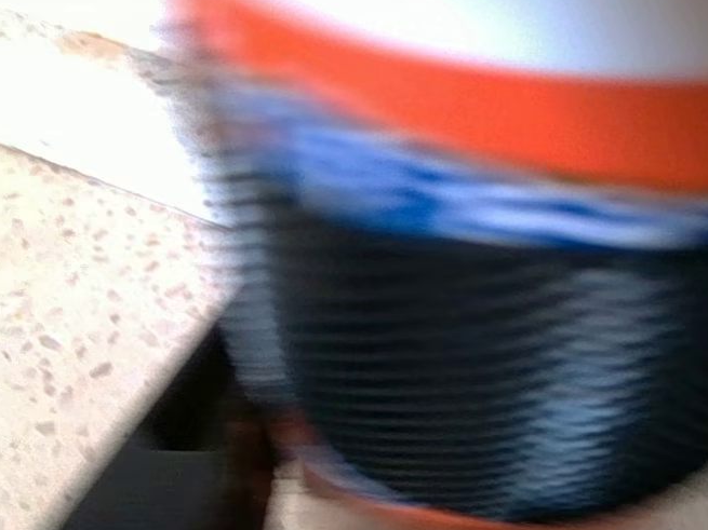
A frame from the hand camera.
Query: Which one's nearer, the point at 179,155 or the point at 3,521?
Result: Between the point at 179,155 and the point at 3,521, the lens is nearest to the point at 3,521.
Query: At what distance from the camera does the point at 62,268 appear in centimetres?
Result: From where the picture was taken, the point at 62,268 is about 19.8 cm away.
Query: Estimate the true distance between the point at 179,155 and the point at 131,342. Use centimetres.
Result: Measured in 3D, the distance from the point at 179,155 to the point at 131,342 is 5.0 cm.
Query: I need the actual distance from the point at 62,268 to the point at 3,521, not the on-screen one. Use centimetres.
Result: The actual distance between the point at 62,268 and the point at 3,521 is close to 6.8 cm.
Query: What is the depth value of the point at 61,480 in centimetres?
Result: The depth of the point at 61,480 is 16.1 cm.
Query: How much distance separates the camera from the point at 164,125 in centimetres?
Result: The point at 164,125 sits 18.7 cm from the camera.
Query: how far is the point at 164,125 from the point at 61,480 in real life
Use centimetres.
Result: A string stretched from the point at 61,480 to the point at 164,125 would measure 8.9 cm.
